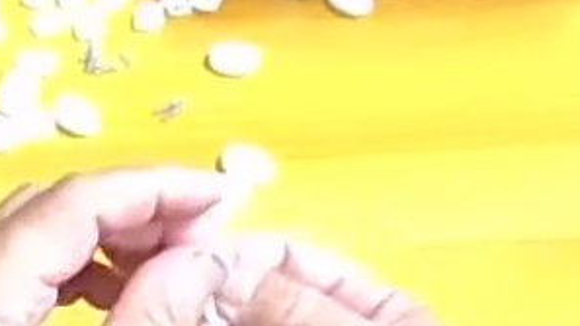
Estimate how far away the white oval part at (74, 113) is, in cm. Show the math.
Opposite edges: (52, 116), (100, 117)
Physical size ≈ 2.2 cm
Size in the image = √((100 − 52)² + (117 − 116)²) = 48 px
Focal length ≈ 1130 px
Distance from the camera = focal length × physical size ÷ size in the image = 1130 × 2.2 ÷ 48 = 51.8 cm
